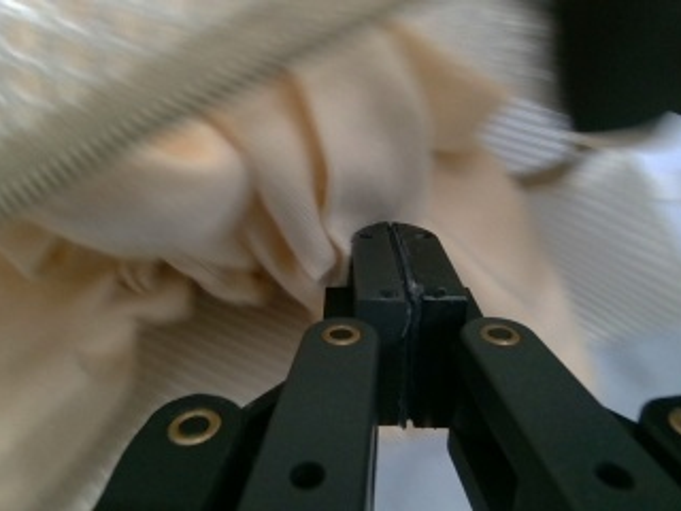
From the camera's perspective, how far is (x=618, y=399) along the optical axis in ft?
0.533

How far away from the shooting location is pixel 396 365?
8.3 cm

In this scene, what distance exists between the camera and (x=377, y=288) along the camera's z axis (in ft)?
0.279

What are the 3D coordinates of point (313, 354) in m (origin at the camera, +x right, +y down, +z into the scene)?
(-0.004, 0.015, 0.070)

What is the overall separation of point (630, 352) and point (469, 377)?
140 millimetres

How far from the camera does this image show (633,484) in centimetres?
4.7

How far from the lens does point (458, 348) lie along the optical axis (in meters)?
0.074

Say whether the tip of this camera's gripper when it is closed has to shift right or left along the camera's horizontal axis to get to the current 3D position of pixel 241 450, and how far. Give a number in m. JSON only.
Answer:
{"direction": "left", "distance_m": 0.024}

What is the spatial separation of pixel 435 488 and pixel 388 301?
0.278ft

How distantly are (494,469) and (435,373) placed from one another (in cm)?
1.9

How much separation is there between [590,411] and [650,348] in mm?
151

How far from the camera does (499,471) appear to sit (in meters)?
0.068

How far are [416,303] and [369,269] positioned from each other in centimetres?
1.4

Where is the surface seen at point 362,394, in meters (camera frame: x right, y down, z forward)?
(0.003, 0.019, 0.061)

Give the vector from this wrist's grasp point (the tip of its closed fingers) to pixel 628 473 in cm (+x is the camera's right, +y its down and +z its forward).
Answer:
(1.9, 1.6, -6.5)

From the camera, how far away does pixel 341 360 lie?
2.68 inches

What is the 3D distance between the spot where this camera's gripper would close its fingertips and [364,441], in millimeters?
61

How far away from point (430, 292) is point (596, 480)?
0.041 metres

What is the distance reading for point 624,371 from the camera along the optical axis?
0.169 metres

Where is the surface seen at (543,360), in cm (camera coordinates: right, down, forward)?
(3.0, 1.5, 6.7)

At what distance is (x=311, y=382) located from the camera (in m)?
0.064
